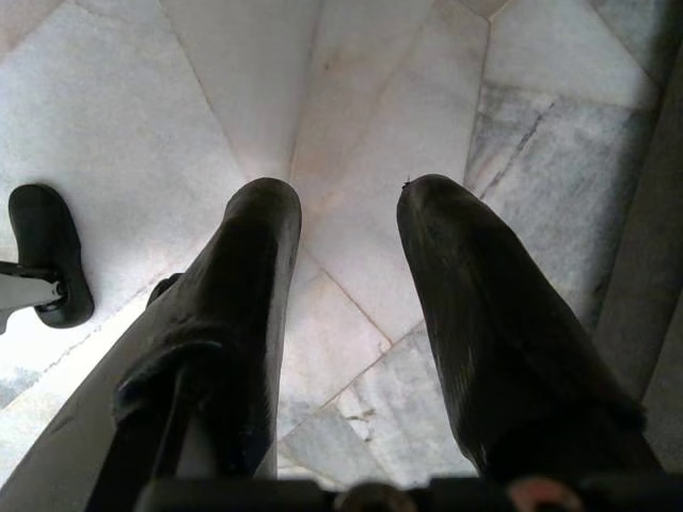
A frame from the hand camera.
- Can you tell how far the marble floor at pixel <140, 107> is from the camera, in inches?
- 22.1 inches
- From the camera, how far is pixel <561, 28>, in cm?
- 60.3 centimetres
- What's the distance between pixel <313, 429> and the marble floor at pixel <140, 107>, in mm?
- 528 millimetres
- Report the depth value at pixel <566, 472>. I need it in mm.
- 63 millimetres
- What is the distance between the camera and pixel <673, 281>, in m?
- 0.483 metres
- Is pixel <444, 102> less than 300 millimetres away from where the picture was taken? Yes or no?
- No
